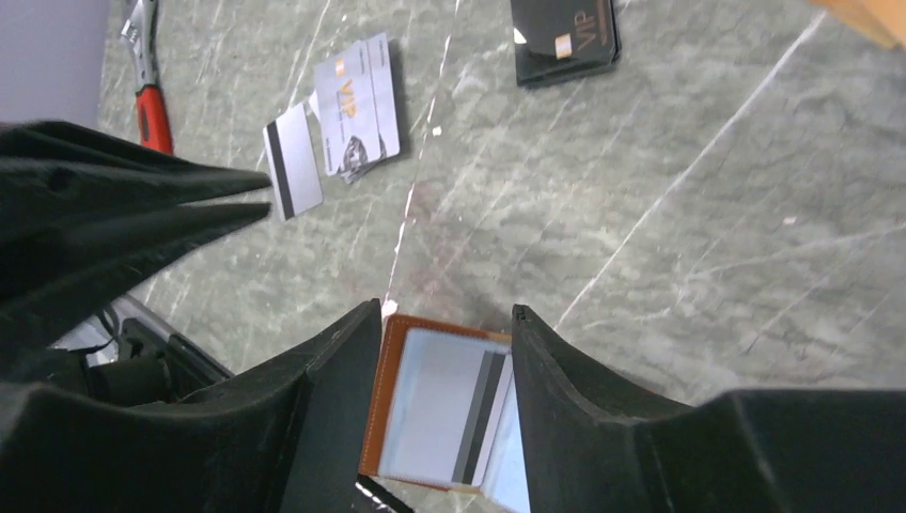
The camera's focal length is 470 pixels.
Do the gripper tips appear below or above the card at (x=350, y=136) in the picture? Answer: below
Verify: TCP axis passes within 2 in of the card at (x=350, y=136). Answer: nope
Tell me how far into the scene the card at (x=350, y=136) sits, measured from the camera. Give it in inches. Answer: 13.0 in
